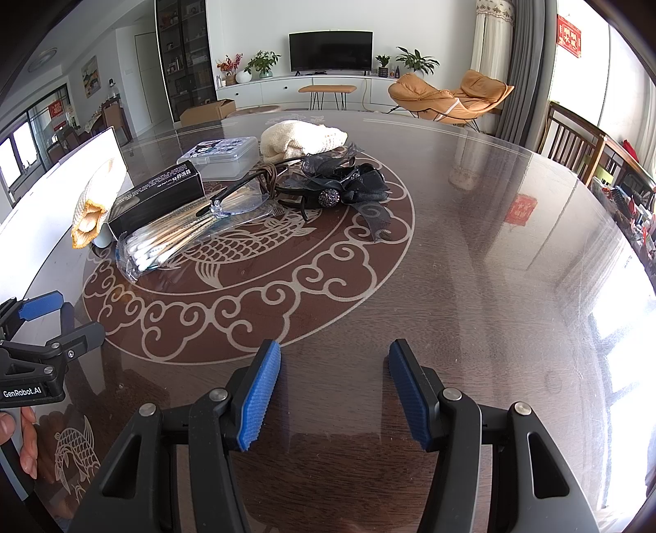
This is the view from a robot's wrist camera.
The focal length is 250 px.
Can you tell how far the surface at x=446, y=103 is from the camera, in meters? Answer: ~1.146 m
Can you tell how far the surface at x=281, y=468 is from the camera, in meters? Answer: ~0.088 m
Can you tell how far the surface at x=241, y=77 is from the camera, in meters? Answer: ~1.980 m
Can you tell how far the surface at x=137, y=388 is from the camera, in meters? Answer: ~0.106 m
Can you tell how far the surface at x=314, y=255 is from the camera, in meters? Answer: ~0.168 m
